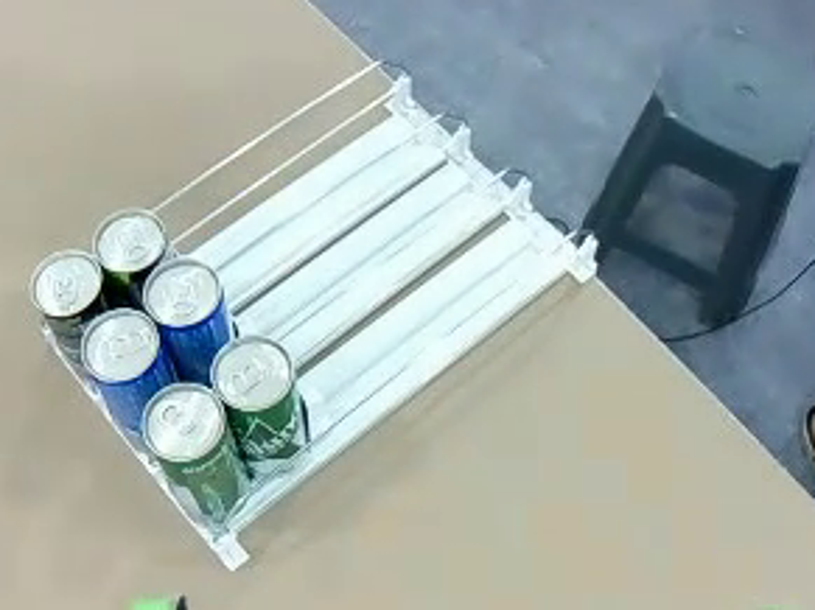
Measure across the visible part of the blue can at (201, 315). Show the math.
True span ~ 4.3 cm
Edges: (164, 333), (225, 304)
Span in the image = sqrt((225 - 164)**2 + (333 - 304)**2) = 68 px
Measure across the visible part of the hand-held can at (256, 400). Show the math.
True span ~ 4.3 cm
Edges: (227, 410), (294, 388)
Span in the image = sqrt((294 - 227)**2 + (410 - 388)**2) = 71 px
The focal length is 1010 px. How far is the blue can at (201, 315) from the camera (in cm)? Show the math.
Depth = focal length * true span / span in the image = 1010 * 4.3 / 68 = 63.9 cm
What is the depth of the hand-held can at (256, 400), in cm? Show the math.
Depth = focal length * true span / span in the image = 1010 * 4.3 / 71 = 61.2 cm
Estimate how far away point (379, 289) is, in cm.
80.0
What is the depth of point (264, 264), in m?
0.805
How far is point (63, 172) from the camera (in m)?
0.845
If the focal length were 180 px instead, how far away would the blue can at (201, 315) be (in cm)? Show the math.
Depth = focal length * true span / span in the image = 180 * 4.3 / 68 = 11.4 cm
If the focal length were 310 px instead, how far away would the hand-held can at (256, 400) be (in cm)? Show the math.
Depth = focal length * true span / span in the image = 310 * 4.3 / 71 = 18.8 cm
